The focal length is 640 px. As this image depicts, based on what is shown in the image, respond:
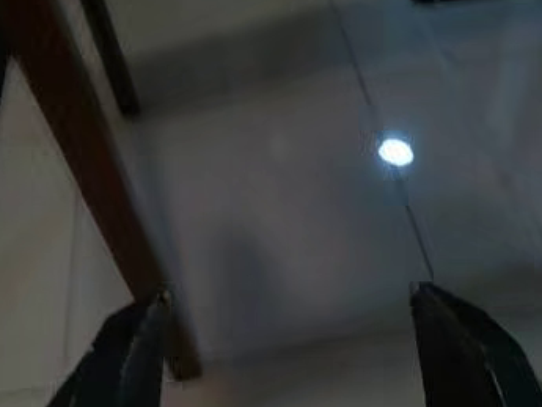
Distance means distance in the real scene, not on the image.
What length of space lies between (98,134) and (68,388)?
17.37 inches

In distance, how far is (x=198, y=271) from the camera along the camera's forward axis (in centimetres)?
98.7

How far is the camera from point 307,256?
3.220 ft

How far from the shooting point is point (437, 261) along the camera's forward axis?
0.949 meters

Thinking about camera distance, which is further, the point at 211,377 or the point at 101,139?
the point at 211,377

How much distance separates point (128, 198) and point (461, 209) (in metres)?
0.609

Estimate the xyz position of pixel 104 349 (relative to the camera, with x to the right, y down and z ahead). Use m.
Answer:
(-0.023, 0.021, 0.089)

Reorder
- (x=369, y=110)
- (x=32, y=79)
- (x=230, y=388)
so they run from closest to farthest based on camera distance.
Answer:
1. (x=32, y=79)
2. (x=230, y=388)
3. (x=369, y=110)

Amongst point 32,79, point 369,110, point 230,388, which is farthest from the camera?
point 369,110

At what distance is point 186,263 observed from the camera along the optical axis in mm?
1002

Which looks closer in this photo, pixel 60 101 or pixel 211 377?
pixel 60 101

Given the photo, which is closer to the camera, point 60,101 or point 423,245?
point 60,101

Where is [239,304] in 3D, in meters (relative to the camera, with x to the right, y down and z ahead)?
(-0.046, 0.148, 0.939)

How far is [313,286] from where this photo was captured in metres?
0.946

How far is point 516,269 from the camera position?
92.7 cm

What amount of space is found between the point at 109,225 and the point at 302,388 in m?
0.393

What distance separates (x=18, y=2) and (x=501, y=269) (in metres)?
0.753

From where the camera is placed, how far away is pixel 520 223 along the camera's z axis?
0.980m

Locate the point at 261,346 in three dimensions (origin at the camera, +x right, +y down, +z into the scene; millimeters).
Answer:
(-13, 199, 891)

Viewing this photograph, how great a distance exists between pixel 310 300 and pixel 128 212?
416mm

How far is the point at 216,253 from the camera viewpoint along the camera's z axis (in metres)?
1.007

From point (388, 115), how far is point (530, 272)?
1.266ft

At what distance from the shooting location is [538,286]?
90.7 centimetres
